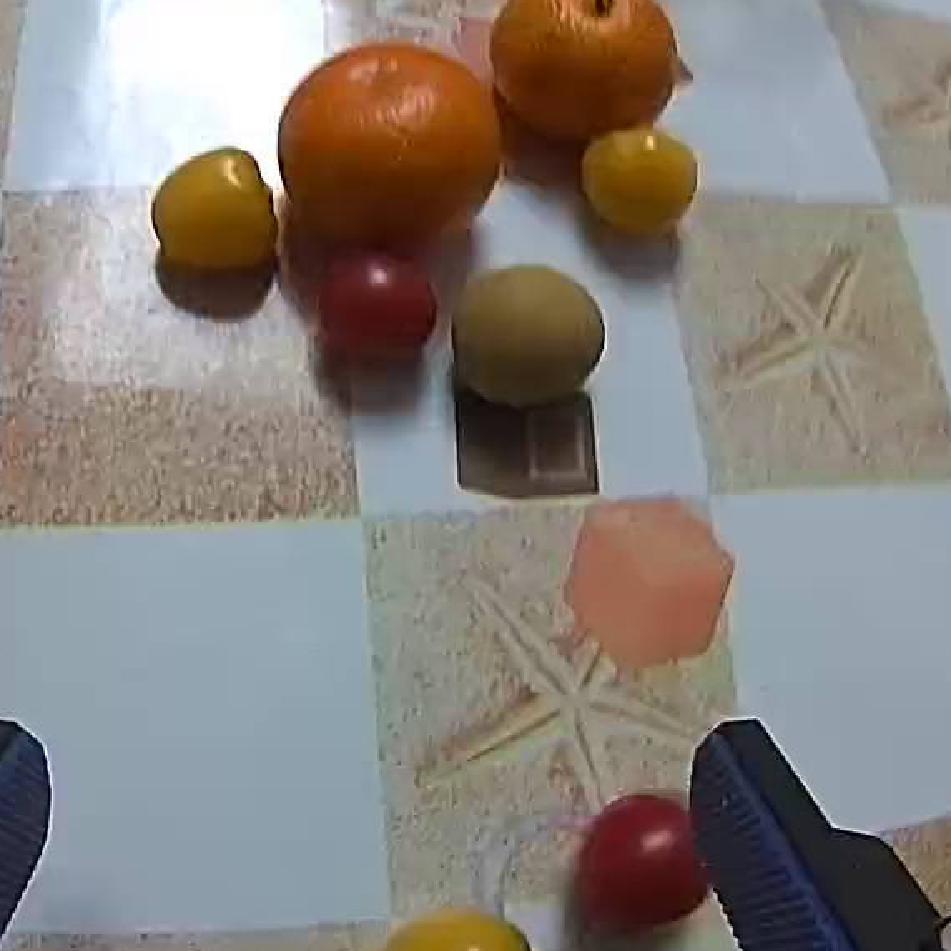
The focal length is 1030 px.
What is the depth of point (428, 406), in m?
0.18
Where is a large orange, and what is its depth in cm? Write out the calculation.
Position in the image: (393, 132)
Edge pixels: (278, 144), (499, 144)
Size in pixels = 499 - 278 = 221 px
Real size ~ 3.7 cm
Depth = focal length * real size / size in pixels = 1030 * 3.7 / 221 = 17.2 cm
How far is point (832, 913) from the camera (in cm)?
7.7
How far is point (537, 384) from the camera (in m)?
0.17
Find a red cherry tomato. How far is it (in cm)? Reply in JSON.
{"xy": [642, 875], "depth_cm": 13.8}
